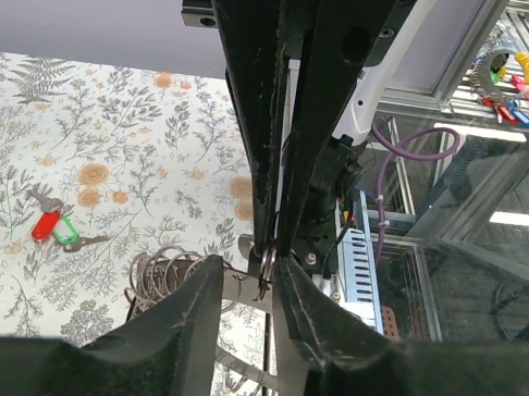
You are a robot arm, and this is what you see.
the way the green key at column 69, row 231 has to move sideways to be horizontally centred in the shot: right.
For horizontal centring in the image, the red key at column 44, row 226 has to move to the right.
